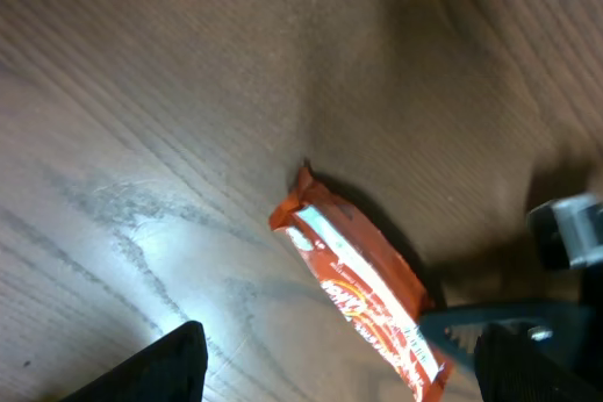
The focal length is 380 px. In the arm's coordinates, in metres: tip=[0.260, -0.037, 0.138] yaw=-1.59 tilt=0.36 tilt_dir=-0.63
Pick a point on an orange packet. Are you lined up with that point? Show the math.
Orange packet: pixel (371, 284)
Spot straight below the gripper: (290, 233)
Gap right in the image ≈ 0.048 m
Gap up in the image ≈ -0.032 m
Image right, in the arm's axes = (cos(yaw), sin(yaw)) = (cos(-1.59), sin(-1.59)) = (-0.019, -1.000)
Image up, in the arm's axes = (-sin(yaw), cos(yaw)) = (1.000, -0.019)
Move = gap right · image right + gap up · image up = 0.048 · (-0.019, -1.000) + (-0.032) · (1.000, -0.019) = (-0.033, -0.047) m
New position = tip + move = (0.260, -0.037) + (-0.033, -0.047) = (0.227, -0.084) m
Length of the move = √((-0.033)² + (-0.047)²) = 0.057 m
Lined up (within 0.02 m)? 0.057 ≥ 0.02, so no
